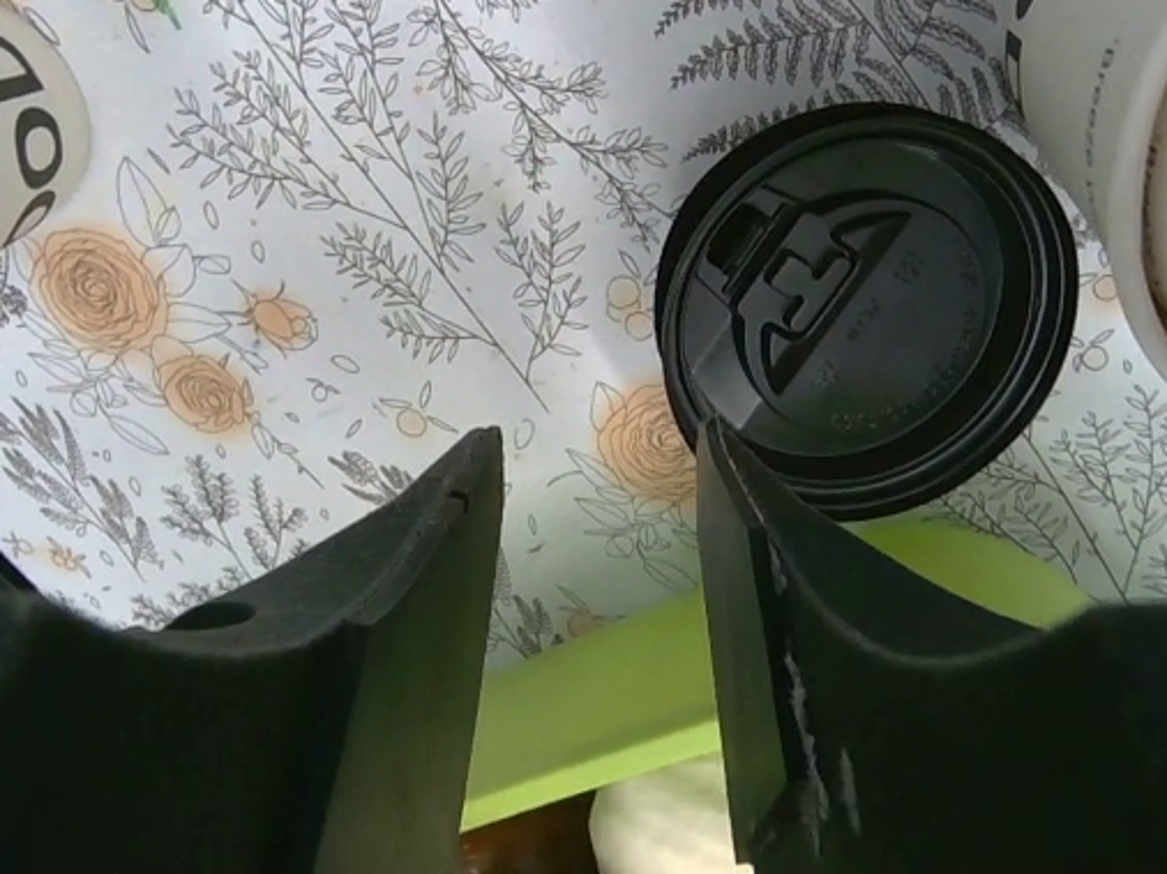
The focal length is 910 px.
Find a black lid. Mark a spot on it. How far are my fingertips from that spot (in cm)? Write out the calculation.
Where the fingertips would meet: pixel (598, 447), depth ≈ 14.9 cm
Black lid: pixel (870, 264), depth ≈ 20.4 cm
Ahead = object depth - fingertip depth = 20.4 - 14.9 = 5.5 cm
Right of the fingertips ≈ 6.1 cm
Down from the fingertips ≈ -3.4 cm
Total distance = √(ahead² + right² + down²) = √(5.5² + 6.1² + (-3.4)²) = 8.9 cm
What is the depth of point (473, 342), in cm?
25.3
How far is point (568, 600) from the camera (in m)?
0.290
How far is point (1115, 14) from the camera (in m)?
0.122
